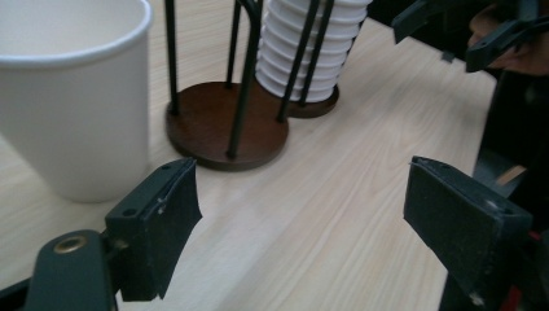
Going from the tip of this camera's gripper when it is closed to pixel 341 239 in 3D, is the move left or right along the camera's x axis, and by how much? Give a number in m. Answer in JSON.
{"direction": "right", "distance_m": 0.038}

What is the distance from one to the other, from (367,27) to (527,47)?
284 millimetres

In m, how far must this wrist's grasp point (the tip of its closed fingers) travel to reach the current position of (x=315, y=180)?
0.123

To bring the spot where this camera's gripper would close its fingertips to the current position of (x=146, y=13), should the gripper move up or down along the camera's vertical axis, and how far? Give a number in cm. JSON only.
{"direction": "up", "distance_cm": 7.5}

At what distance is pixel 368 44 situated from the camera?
461 millimetres

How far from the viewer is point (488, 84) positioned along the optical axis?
46.3 cm

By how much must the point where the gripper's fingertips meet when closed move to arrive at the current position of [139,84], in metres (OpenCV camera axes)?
(-0.077, -0.043, 0.027)

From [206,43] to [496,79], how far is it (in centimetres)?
52.8

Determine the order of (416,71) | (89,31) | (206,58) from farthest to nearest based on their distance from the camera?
(416,71)
(206,58)
(89,31)

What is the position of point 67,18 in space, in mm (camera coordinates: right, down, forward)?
(-119, -79, 161)

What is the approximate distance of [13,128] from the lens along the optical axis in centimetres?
12.1

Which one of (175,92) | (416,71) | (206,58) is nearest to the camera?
(175,92)

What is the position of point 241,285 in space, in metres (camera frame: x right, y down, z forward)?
(-0.020, 0.077, 0.166)

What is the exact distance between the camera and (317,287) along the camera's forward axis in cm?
17.5

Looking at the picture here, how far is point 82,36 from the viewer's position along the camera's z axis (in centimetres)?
16.7

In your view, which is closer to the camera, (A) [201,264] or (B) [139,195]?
(B) [139,195]

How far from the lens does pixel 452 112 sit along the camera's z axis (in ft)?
1.214

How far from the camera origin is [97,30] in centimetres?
16.5

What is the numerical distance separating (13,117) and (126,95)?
1.70 inches

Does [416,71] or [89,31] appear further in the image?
[416,71]

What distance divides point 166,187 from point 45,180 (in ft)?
0.422

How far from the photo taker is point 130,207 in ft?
0.227

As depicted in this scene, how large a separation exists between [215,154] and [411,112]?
0.256 metres

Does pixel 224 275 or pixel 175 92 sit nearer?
pixel 224 275

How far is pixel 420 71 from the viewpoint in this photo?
1.424ft

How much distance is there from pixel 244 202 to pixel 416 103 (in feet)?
0.918

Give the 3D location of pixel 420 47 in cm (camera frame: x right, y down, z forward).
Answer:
(26.4, -19.7, 50.6)
